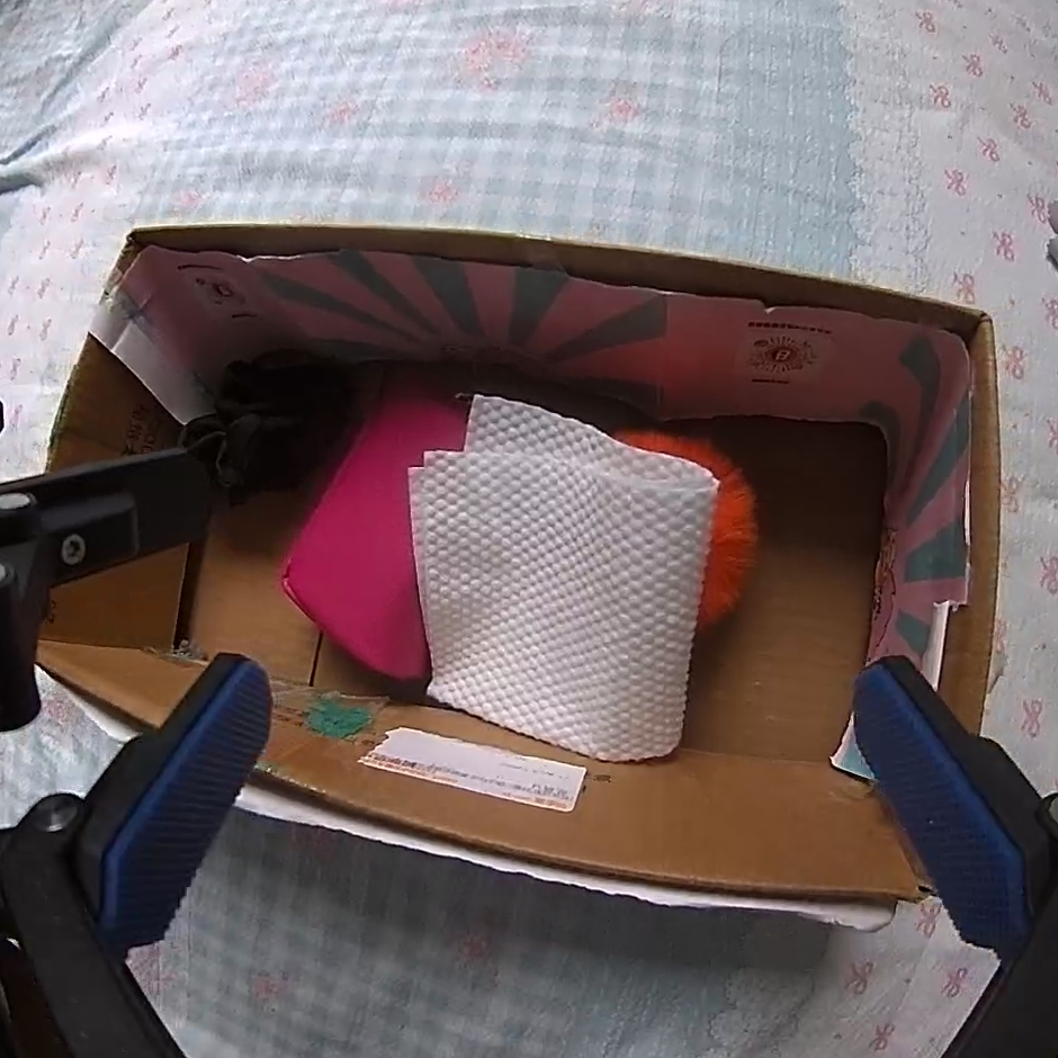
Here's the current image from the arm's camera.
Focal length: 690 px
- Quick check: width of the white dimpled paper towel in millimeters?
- Roughly 88 millimetres
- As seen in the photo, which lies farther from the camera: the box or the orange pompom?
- The orange pompom
